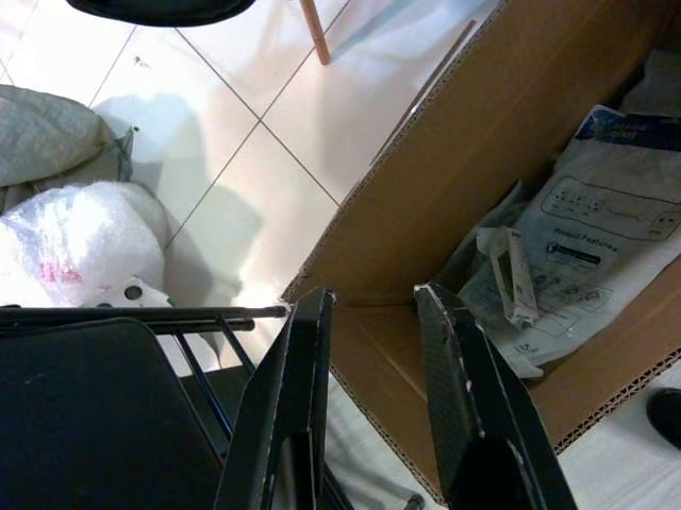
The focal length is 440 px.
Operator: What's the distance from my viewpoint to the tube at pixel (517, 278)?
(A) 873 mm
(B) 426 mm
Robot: (B)
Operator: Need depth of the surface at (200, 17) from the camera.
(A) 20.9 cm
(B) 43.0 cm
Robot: (B)
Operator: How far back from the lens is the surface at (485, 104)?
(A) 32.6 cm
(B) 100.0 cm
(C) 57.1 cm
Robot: (A)
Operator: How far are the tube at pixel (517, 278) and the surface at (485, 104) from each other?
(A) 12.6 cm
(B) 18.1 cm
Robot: (B)
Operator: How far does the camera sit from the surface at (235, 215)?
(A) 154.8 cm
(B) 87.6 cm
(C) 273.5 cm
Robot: (B)
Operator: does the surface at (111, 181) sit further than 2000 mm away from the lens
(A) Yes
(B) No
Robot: (B)
